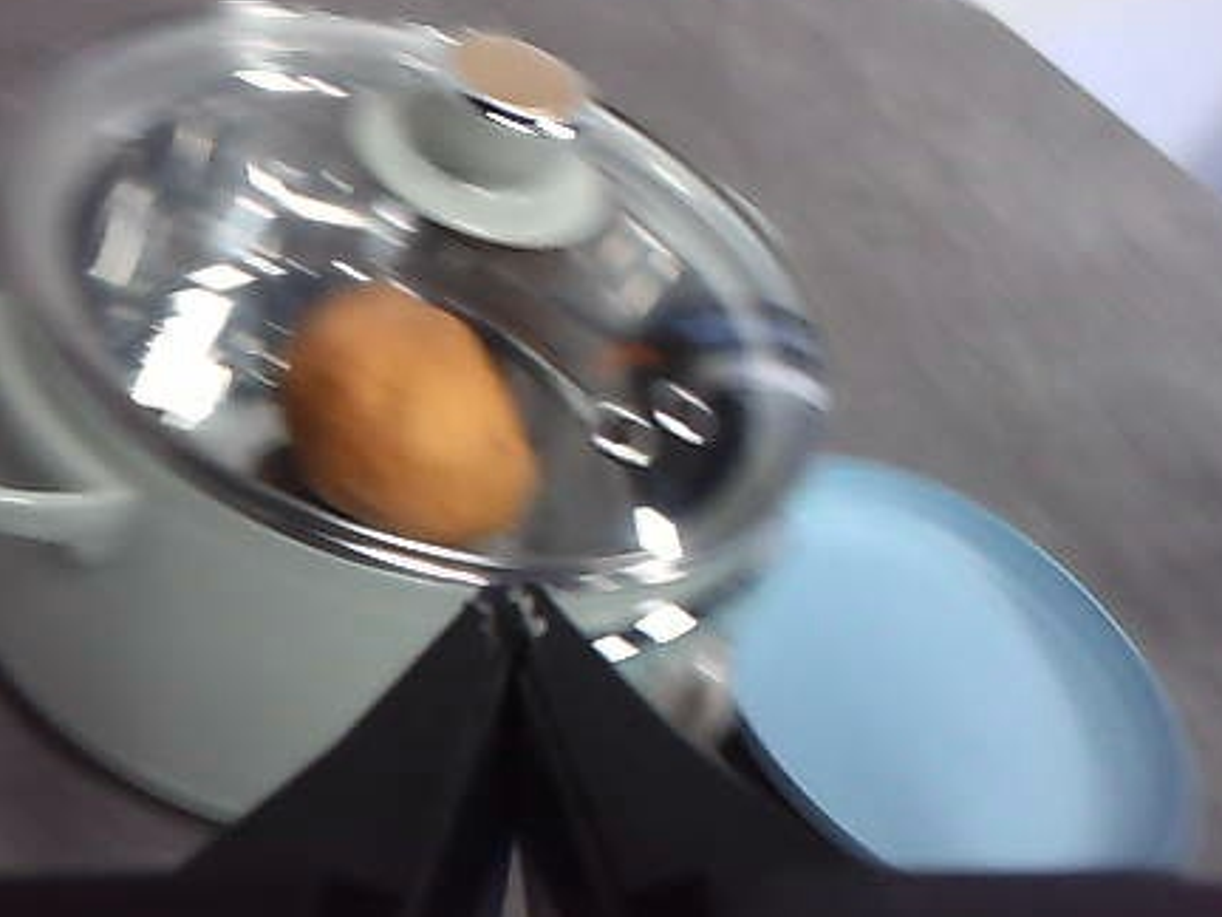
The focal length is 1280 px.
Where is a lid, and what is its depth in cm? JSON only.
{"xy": [145, 193], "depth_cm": 36.9}
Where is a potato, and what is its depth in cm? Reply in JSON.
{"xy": [405, 420], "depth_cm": 37.1}
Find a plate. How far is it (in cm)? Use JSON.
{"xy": [937, 691], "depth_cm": 49.1}
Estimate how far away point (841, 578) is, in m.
0.52
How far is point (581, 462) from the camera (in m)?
0.45
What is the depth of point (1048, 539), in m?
0.59
